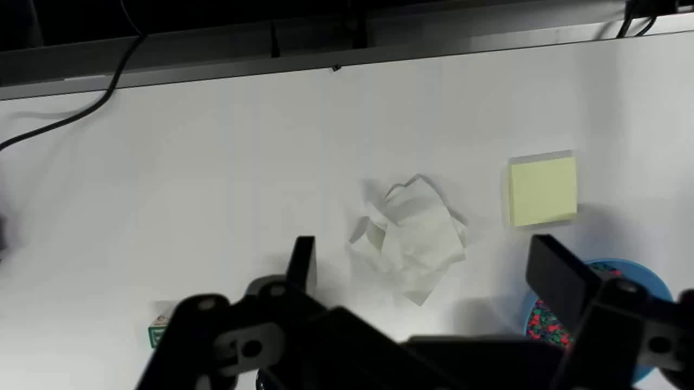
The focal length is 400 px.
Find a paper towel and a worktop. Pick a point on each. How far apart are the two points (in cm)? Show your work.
Paper towel: pixel (420, 233), depth ~ 50.8 cm
Worktop: pixel (217, 162), depth ~ 49.5 cm
Gap in the image plane ~ 27.0 cm
Depth gap = 50.8 - 49.5 = 1.3 cm
Total distance = sqrt(gap in the image plane**2 + depth gap**2) = sqrt(27.0**2 + 1.3**2) = 27.0 cm
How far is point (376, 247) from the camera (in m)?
0.514
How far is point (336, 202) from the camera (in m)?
0.504
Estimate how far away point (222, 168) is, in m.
0.497
